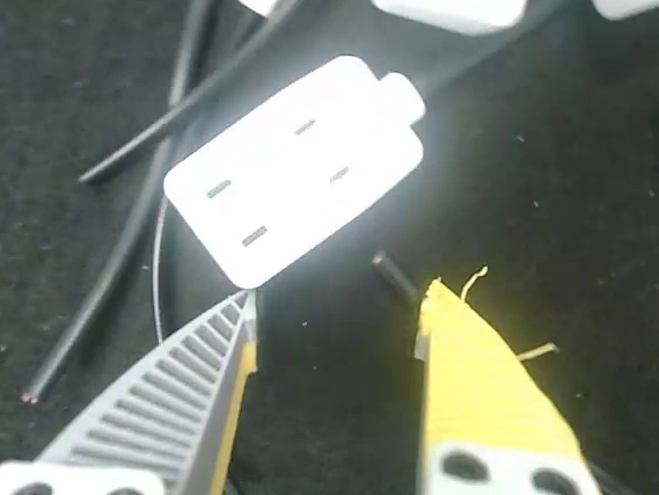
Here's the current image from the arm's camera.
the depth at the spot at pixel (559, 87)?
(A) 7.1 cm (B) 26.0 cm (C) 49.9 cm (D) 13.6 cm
(D)

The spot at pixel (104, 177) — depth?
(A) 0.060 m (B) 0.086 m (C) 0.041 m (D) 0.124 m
(D)

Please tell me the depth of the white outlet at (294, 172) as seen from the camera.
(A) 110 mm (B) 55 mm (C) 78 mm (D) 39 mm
(A)

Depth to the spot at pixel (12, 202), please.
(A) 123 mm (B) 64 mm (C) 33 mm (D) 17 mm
(A)

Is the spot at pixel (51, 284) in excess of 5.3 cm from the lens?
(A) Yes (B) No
(A)

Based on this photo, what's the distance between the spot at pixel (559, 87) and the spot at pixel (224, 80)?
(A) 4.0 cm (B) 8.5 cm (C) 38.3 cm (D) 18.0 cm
(B)

